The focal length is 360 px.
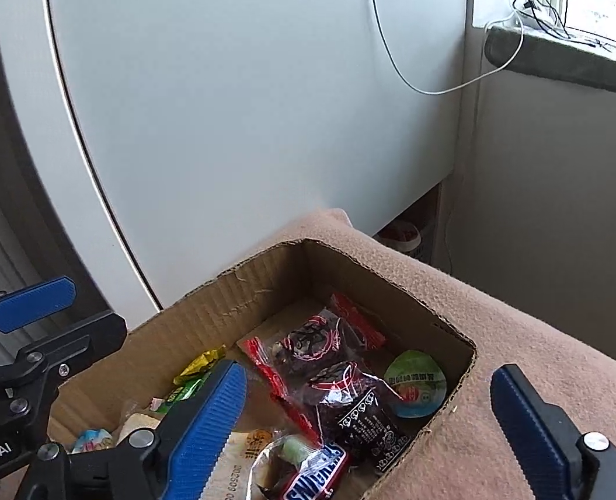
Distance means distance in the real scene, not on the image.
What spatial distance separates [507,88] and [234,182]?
511 mm

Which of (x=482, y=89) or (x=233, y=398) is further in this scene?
(x=482, y=89)

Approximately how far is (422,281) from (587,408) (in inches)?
7.08

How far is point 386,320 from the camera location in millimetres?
244

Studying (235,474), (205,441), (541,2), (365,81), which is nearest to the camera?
(205,441)

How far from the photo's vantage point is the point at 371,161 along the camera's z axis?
49.5 cm

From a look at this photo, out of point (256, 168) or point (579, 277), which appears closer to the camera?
point (256, 168)

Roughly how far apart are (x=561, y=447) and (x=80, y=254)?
30.5 centimetres

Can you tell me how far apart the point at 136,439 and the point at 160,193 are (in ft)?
0.83

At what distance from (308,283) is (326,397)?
12.6 cm

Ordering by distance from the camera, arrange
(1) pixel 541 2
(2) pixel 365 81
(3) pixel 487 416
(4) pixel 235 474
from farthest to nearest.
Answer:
(1) pixel 541 2
(2) pixel 365 81
(3) pixel 487 416
(4) pixel 235 474

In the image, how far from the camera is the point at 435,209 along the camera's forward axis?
0.78m

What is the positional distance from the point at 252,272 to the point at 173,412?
187 millimetres

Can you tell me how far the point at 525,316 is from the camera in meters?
0.26

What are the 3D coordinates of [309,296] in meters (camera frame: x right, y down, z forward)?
(0.001, 0.040, 0.306)

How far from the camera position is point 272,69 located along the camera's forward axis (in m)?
0.32

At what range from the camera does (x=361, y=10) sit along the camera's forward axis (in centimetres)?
35.2

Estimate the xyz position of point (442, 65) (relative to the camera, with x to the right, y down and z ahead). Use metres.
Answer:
(0.211, -0.314, 0.515)

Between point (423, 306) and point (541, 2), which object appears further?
point (541, 2)

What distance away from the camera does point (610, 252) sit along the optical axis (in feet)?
1.64

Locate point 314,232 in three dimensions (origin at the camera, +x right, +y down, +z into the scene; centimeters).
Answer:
(0.7, -1.9, 38.7)

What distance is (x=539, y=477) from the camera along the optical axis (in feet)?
0.19

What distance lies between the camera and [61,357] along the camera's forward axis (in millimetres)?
111
